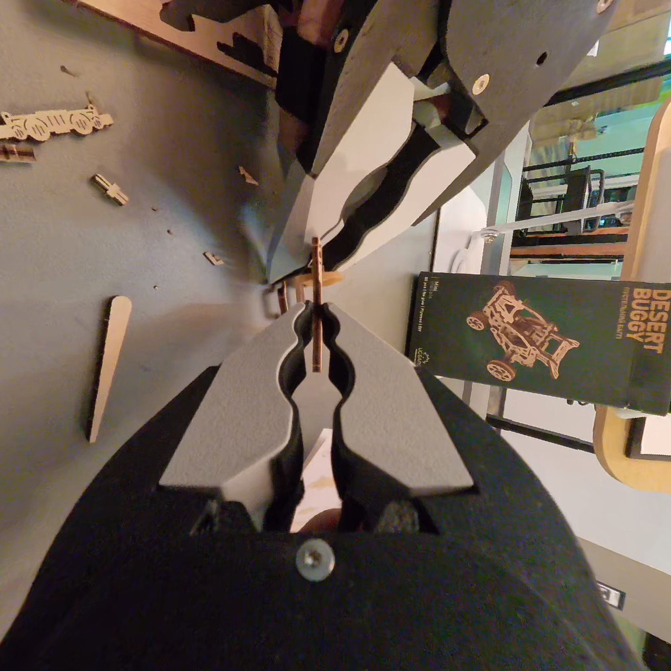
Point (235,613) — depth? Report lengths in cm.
4.3
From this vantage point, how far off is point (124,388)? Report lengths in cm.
12.0
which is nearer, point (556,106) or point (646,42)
point (646,42)
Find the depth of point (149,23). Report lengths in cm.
10.7
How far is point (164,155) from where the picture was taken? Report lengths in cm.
12.1
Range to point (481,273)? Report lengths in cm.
48.6
